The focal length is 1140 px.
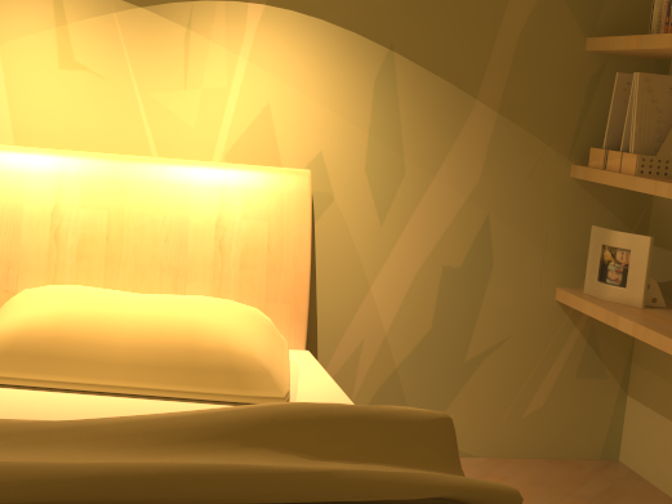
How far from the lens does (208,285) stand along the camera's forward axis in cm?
324

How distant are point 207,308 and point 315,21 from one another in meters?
1.00

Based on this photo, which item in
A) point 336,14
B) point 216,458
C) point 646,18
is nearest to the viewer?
point 216,458

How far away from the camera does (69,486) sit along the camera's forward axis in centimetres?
181

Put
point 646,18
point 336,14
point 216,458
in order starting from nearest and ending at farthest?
point 216,458 < point 336,14 < point 646,18

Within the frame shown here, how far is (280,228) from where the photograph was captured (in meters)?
3.32

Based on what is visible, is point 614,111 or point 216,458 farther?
point 614,111

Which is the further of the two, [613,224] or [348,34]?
[613,224]

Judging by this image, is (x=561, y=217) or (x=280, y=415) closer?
(x=280, y=415)

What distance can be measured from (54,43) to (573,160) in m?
1.63

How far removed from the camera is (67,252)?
3.15 m

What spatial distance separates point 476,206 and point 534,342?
493mm

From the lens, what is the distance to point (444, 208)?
3565 millimetres

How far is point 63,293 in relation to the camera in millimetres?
2902

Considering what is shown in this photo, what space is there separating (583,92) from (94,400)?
1870mm

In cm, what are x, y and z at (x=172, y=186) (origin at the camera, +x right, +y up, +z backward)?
(-47, 19, -327)

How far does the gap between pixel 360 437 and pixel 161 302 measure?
0.86 metres

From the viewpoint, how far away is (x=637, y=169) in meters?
3.29

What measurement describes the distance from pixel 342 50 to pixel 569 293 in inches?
41.0

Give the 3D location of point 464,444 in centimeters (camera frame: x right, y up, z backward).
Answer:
(42, -62, -371)

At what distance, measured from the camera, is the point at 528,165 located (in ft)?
11.8

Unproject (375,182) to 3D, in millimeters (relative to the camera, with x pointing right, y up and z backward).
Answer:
(123, 214, -3501)

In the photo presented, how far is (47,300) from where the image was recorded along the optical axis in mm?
2853
